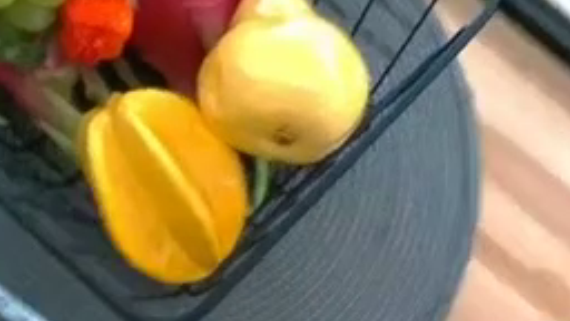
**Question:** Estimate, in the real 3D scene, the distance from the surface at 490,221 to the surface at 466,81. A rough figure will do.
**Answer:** 9 cm

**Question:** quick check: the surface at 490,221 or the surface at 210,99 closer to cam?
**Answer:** The surface at 210,99

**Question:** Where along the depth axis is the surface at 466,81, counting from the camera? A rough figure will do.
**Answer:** 46 cm

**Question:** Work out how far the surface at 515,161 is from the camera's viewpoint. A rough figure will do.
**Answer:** 44 cm

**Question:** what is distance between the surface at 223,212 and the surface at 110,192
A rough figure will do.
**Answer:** 6 cm

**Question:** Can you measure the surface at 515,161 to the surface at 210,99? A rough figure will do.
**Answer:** 21 cm

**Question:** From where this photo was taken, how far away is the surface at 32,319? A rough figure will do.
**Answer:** 38 cm

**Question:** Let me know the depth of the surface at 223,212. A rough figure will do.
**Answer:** 36 cm

